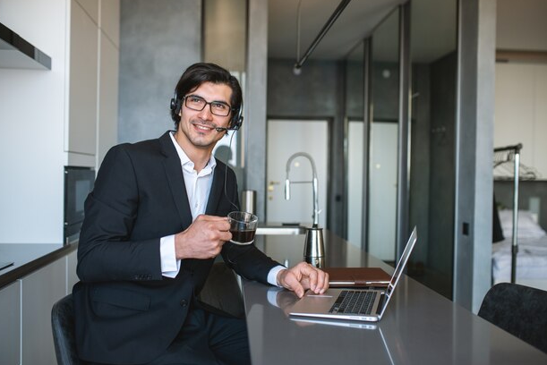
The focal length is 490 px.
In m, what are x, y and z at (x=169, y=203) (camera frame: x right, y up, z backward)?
(-0.33, -0.07, -1.52)

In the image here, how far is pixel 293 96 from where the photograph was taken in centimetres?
710

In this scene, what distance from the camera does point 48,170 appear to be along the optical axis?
2.71m

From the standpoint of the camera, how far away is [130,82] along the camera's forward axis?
13.0 ft

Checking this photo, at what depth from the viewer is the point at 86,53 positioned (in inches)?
121

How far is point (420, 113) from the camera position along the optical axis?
15.0 feet

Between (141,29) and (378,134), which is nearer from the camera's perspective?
(141,29)

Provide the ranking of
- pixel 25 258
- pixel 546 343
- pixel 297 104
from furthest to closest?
pixel 297 104, pixel 25 258, pixel 546 343

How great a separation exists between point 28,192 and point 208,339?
5.31 ft

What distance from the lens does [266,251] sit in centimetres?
252

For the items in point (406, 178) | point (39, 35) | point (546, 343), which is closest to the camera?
point (546, 343)

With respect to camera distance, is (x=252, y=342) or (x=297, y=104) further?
(x=297, y=104)

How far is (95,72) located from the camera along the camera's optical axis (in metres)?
3.30

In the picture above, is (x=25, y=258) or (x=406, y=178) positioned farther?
(x=406, y=178)

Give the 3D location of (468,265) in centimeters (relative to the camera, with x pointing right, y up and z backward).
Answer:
(141, -60, -352)

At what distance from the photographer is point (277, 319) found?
1232mm

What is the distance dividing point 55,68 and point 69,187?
2.20 ft

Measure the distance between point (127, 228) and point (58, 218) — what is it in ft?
4.93

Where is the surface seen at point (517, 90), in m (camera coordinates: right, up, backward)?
(2.70, 1.01, -5.37)

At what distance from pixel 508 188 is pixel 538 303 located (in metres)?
4.81

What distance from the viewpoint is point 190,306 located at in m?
1.63

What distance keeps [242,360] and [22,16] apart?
2.20 m

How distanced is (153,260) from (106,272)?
14 centimetres
